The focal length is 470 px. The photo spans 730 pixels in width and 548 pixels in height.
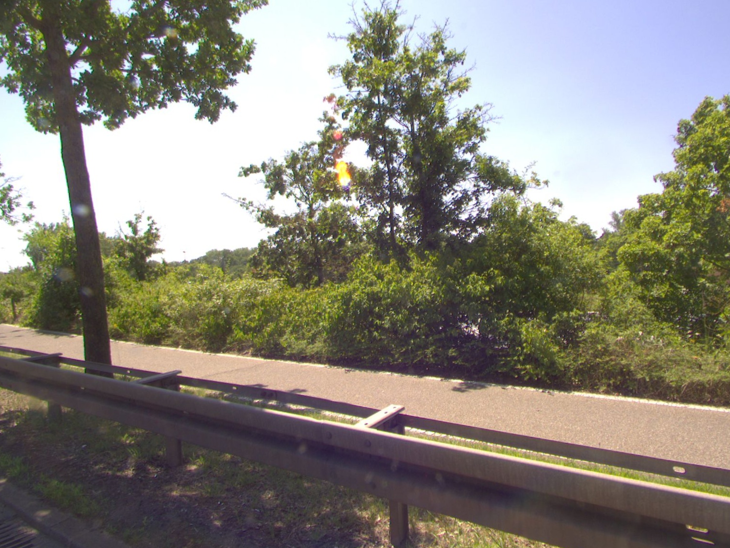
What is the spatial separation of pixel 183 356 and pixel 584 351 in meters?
6.65

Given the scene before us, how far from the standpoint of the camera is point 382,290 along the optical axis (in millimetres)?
7063

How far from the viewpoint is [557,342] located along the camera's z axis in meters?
5.74

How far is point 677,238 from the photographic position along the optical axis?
22.5 feet

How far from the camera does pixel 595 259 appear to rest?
627cm

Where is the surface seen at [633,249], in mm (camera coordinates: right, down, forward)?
(4098, -366, 7132)

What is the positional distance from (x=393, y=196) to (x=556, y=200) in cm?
304

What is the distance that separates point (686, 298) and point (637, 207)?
2.29m

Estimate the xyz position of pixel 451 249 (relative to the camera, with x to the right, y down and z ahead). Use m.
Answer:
(1.63, -0.44, 8.81)

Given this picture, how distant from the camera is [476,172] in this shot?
30.3 ft

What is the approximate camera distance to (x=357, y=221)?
1016 centimetres

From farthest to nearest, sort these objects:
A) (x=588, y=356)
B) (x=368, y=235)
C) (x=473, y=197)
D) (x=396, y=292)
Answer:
(x=368, y=235)
(x=473, y=197)
(x=396, y=292)
(x=588, y=356)

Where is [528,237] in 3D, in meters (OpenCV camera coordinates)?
(2.41, -0.53, 6.93)

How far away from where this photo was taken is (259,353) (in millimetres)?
8219

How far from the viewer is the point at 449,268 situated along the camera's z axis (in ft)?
22.6

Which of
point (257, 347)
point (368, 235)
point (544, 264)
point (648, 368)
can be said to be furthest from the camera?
point (368, 235)

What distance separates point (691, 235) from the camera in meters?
6.98

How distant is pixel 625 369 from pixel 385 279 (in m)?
4.06

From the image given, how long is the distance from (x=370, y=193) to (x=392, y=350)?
3.91 meters

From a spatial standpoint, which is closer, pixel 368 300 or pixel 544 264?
pixel 544 264

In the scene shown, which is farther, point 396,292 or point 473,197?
point 473,197

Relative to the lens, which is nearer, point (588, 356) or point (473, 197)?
point (588, 356)

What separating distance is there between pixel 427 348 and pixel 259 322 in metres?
4.14
